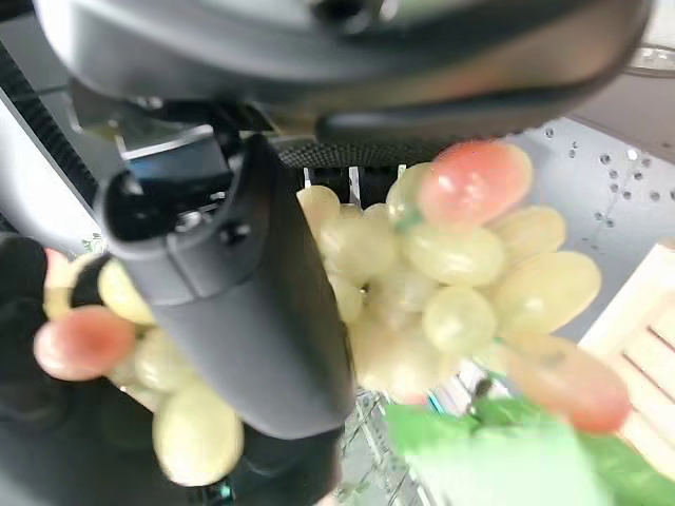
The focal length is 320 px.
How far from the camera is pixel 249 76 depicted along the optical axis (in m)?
0.042

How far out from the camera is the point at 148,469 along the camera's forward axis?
0.104 meters

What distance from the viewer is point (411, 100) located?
47mm

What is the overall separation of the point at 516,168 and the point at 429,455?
0.097m

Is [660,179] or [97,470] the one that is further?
[660,179]

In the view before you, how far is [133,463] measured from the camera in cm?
10.0

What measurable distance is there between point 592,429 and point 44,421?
0.146 metres

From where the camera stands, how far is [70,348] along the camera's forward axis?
8.6 cm

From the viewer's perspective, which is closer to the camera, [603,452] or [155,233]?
[155,233]

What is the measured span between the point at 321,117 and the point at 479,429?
0.343ft

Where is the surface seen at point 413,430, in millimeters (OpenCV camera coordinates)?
(29, 60, 113)

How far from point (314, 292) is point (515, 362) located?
2.70 inches

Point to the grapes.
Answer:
(442, 285)

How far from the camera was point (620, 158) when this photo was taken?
1.233 ft

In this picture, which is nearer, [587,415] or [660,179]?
[587,415]

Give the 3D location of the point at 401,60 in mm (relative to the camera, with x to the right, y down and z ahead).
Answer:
(9, -26, 41)

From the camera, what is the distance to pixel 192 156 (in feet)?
0.163

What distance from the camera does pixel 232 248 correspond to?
0.049 metres
